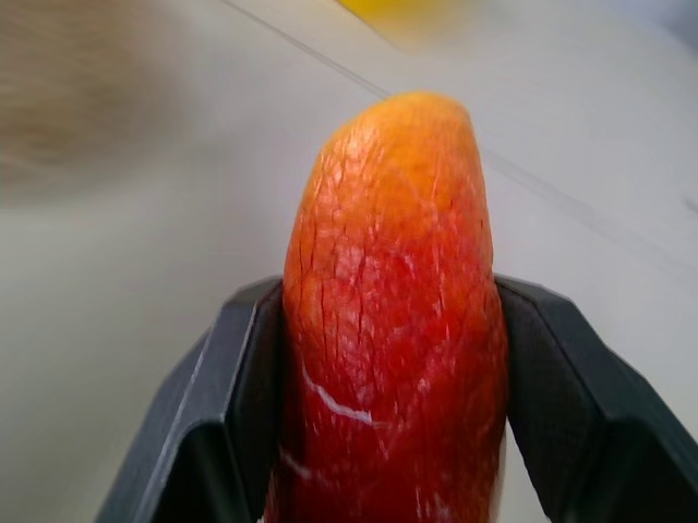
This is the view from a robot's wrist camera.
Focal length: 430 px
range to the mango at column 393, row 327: 6.9 centimeters
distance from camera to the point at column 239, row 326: 6.8 centimeters
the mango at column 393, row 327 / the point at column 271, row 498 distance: 3.6 centimeters
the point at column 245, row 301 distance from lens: 7.4 centimeters
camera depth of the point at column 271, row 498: 7.2 centimeters
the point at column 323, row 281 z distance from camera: 7.5 centimeters
